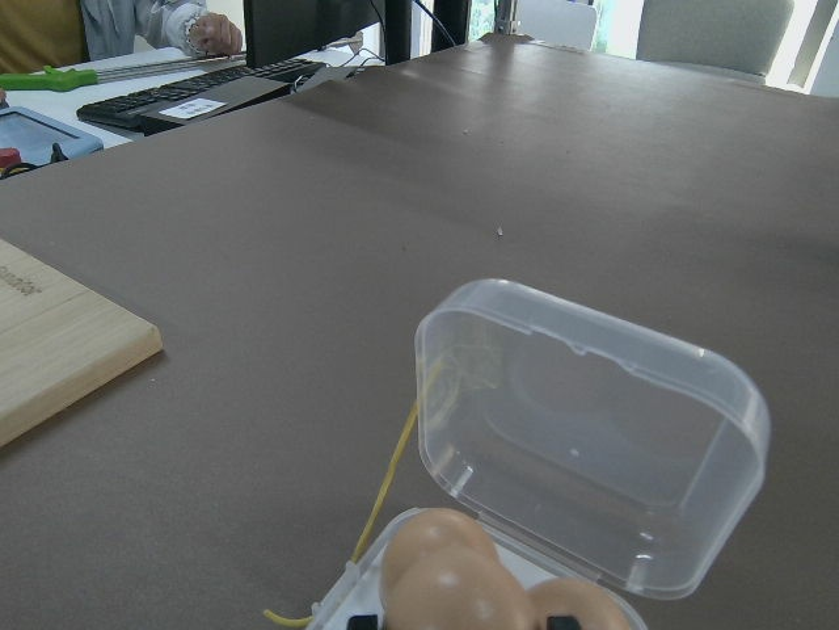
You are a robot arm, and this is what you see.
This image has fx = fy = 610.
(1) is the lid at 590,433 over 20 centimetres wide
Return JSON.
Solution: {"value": false}
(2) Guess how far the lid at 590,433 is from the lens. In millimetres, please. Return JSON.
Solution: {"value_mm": 196}
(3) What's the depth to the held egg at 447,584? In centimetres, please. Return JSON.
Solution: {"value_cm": 15.5}
